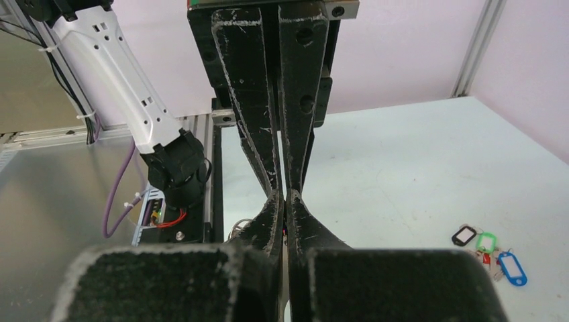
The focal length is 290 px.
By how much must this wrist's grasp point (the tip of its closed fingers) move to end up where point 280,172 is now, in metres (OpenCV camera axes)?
(-0.003, -0.011, 0.009)

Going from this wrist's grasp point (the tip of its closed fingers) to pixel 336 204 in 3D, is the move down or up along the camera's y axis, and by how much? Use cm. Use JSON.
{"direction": "down", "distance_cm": 6.0}

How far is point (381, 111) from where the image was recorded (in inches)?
30.02

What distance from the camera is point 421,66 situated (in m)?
0.793

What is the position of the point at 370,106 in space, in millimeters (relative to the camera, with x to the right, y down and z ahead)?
(248, -166, 854)

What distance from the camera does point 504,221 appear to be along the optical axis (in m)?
0.487

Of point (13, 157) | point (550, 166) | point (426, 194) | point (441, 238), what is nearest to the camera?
point (441, 238)

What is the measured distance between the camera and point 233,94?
13.7 centimetres

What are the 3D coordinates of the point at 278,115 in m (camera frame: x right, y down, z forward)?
(-0.005, -0.025, 0.154)

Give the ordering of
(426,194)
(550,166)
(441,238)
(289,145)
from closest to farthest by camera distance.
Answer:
(289,145) → (441,238) → (426,194) → (550,166)

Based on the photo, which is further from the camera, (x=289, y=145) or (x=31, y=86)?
(x=31, y=86)

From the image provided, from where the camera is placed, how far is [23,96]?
2.315ft

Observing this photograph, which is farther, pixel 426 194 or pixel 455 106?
pixel 455 106

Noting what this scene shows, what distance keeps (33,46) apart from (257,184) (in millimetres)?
599

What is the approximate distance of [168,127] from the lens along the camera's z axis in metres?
0.433

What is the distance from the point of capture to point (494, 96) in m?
0.748

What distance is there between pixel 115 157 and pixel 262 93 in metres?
0.648

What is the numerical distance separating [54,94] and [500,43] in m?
1.118

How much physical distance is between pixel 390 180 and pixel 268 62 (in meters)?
0.493

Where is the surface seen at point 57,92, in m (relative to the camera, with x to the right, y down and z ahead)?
(-0.571, -0.173, 0.710)

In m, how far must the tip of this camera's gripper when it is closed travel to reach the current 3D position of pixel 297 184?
0.011

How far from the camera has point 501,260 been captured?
0.425 meters

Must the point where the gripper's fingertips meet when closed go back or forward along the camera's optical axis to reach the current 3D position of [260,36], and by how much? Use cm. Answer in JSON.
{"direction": "back", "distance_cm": 2.9}

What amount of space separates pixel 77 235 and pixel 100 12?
0.370m

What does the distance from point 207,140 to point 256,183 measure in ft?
0.632

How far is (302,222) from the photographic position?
0.318 feet
